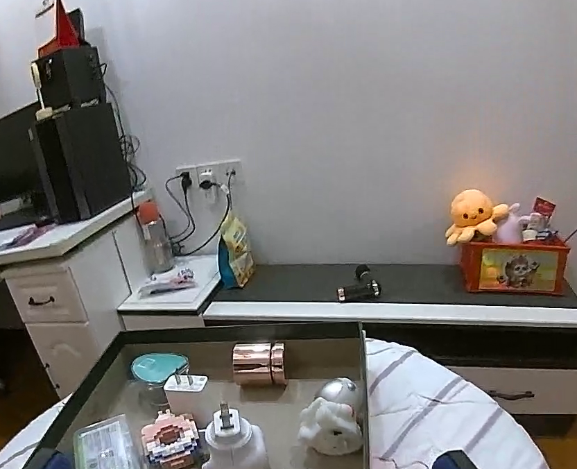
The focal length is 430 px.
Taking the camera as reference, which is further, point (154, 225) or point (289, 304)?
point (154, 225)

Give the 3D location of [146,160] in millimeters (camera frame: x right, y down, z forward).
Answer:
(-518, -293, 1532)

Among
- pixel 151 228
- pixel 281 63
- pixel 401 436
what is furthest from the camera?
pixel 151 228

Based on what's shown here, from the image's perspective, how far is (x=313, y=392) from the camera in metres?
0.41

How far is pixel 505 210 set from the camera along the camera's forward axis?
116.1cm

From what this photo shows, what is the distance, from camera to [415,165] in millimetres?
1344

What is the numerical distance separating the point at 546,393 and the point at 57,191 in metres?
1.65

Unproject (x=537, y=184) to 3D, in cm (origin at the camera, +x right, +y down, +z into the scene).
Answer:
(83.0, -21.0, 126.1)

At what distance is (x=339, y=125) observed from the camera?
1.36m

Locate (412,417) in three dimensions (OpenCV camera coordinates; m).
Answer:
(0.119, 0.162, 0.358)

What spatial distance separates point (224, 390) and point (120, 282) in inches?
41.01

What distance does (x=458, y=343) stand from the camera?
3.625 ft

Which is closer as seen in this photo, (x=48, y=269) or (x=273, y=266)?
(x=48, y=269)

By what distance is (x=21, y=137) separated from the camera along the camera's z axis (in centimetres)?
141.4

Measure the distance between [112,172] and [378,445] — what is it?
1.34 metres

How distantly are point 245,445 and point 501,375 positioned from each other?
1031mm

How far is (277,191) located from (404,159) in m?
0.44

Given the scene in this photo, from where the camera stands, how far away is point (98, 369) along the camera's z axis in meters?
0.41

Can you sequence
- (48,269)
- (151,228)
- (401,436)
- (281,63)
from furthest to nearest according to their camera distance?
(151,228) → (281,63) → (48,269) → (401,436)

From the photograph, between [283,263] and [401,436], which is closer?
[401,436]

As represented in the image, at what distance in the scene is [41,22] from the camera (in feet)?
3.81

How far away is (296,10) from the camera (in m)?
1.26

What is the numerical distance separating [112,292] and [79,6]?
1136 millimetres
